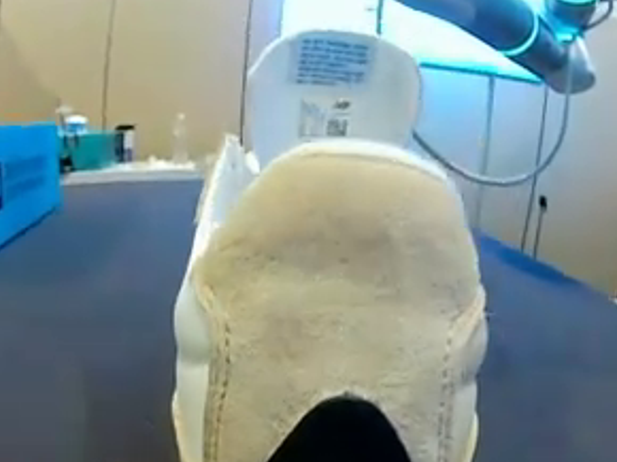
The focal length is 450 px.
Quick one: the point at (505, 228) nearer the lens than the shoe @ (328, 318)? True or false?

false

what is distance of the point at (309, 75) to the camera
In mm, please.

I'd say 183 mm.

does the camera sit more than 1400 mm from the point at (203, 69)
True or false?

true

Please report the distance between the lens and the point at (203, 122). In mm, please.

Approximately 2261 mm.

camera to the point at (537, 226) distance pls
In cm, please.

Roughly 232.9 cm.

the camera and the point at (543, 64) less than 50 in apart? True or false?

true

